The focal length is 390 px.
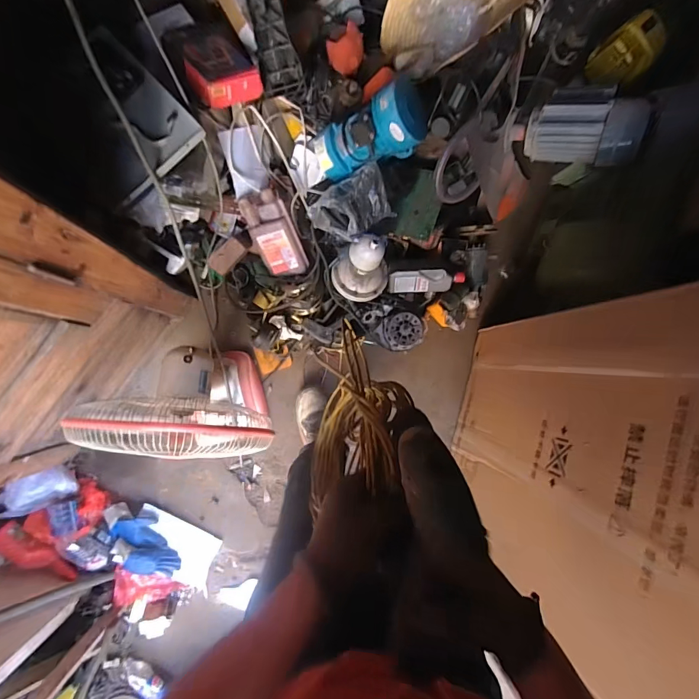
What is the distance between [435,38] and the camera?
109.9cm

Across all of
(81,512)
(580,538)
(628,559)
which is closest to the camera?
(628,559)

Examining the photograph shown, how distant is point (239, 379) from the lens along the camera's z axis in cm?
125.3

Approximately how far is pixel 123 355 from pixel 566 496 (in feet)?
3.71

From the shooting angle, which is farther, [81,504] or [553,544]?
[81,504]

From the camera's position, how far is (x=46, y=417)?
0.91 metres

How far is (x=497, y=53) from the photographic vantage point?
3.010 ft

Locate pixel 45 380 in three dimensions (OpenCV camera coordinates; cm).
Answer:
(-63.6, 6.4, 80.2)

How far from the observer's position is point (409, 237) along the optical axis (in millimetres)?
1187

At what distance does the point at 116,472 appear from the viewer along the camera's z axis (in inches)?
50.08

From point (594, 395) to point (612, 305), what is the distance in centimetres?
17.4

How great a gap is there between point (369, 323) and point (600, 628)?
0.93 m

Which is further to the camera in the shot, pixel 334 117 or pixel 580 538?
pixel 334 117

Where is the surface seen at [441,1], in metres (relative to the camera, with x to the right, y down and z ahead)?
(0.253, -0.960, 1.067)

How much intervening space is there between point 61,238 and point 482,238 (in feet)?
4.07

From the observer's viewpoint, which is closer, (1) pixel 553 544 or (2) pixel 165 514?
(1) pixel 553 544

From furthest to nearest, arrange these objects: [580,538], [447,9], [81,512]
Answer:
[81,512], [447,9], [580,538]

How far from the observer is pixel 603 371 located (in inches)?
29.06

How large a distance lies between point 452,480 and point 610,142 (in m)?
1.13

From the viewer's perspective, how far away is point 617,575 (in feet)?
1.92

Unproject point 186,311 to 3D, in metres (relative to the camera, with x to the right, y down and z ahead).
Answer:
(-0.523, -0.122, 1.236)

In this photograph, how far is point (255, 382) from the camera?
1.28 m

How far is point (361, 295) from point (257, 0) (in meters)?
0.74
